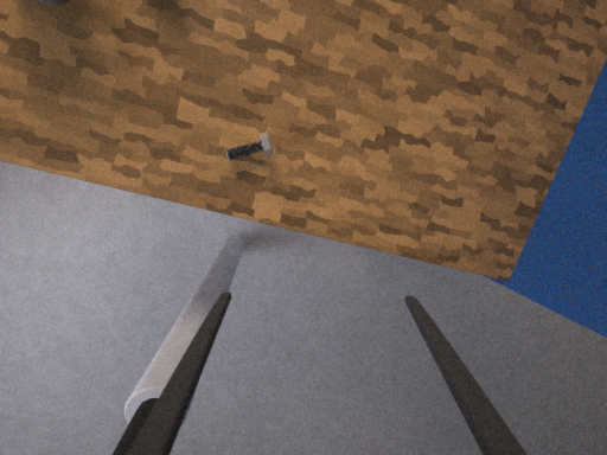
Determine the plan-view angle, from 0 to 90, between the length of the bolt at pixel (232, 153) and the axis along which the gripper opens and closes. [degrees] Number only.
17
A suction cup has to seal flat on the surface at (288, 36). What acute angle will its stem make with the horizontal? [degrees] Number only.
90
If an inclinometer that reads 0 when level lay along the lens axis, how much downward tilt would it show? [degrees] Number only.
76
